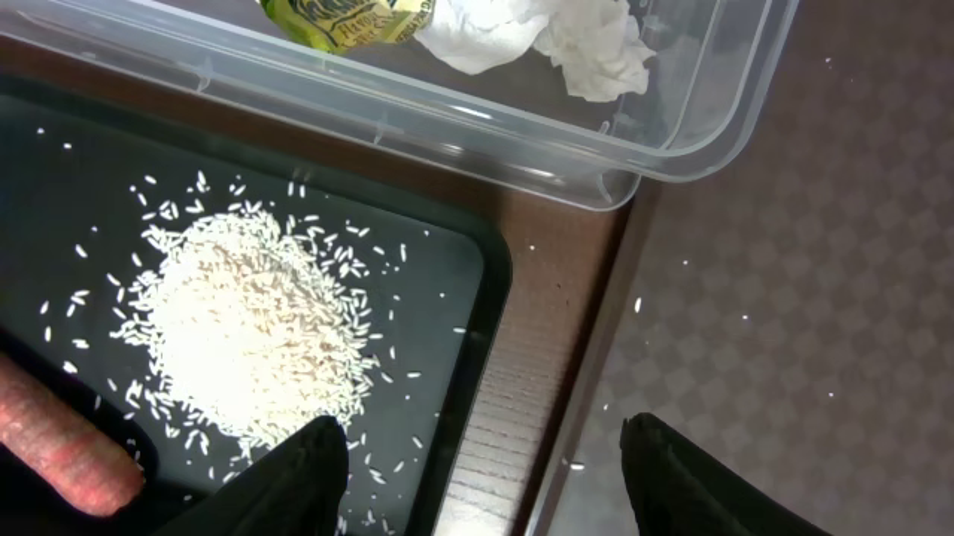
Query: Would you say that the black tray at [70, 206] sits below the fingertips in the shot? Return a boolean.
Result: false
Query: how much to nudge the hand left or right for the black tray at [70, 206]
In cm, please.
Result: 19.3 cm to the left
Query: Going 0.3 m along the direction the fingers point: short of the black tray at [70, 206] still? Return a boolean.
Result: false
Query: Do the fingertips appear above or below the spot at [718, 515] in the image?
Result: above
